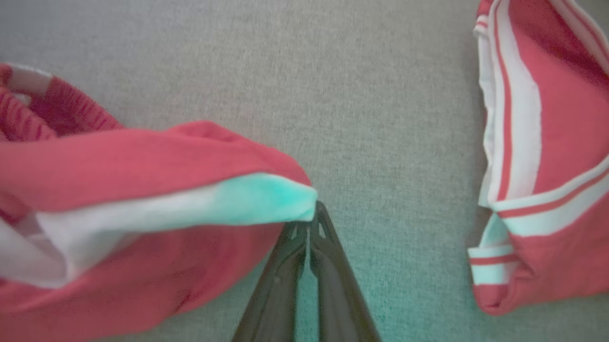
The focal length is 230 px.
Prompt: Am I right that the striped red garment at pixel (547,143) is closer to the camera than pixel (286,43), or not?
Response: Yes

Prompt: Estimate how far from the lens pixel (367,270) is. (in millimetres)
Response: 122

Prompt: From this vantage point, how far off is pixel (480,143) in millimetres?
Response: 144

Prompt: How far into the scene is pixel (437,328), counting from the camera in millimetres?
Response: 116

